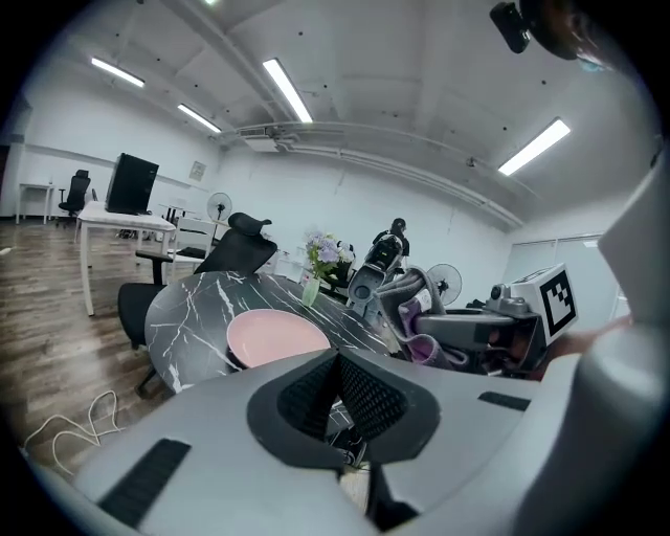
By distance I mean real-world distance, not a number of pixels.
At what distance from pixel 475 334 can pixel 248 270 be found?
994 mm

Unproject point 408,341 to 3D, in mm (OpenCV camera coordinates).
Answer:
(77, 73, 146)

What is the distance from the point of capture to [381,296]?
161 millimetres

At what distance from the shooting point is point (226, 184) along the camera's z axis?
3.916 meters

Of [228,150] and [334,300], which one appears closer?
[334,300]

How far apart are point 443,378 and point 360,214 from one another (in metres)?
3.321

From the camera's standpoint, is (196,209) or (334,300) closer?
(334,300)

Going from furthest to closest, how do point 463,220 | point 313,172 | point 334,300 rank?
point 313,172
point 463,220
point 334,300

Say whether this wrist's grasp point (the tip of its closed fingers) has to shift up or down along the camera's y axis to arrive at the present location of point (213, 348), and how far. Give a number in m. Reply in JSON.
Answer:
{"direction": "down", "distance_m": 0.108}

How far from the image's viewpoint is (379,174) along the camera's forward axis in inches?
118.24

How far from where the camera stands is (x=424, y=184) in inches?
110.26

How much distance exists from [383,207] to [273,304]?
10.090ft

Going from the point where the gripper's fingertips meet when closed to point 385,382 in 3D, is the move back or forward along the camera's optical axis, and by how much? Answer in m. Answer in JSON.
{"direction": "back", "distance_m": 0.049}

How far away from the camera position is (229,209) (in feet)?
11.437

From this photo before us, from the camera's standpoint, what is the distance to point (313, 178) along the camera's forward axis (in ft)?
10.885

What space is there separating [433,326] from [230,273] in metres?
0.802

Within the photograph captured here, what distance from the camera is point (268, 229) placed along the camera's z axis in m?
3.543

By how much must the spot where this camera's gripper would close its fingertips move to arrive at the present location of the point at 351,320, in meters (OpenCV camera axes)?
(0.065, 0.166, 0.560)

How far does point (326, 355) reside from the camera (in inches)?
3.95

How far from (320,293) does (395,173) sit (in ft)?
9.730

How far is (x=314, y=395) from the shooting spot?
0.076 meters

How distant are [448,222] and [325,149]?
295.1cm

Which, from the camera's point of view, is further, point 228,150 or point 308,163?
point 228,150

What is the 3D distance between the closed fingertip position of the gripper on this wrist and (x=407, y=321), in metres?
0.080

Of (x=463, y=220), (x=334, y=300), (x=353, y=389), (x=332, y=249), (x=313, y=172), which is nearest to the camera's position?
(x=353, y=389)

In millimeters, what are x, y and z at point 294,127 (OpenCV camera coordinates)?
(-910, -3287, 2800)

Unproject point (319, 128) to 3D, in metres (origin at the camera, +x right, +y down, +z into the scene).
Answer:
(-0.320, -3.094, 2.714)
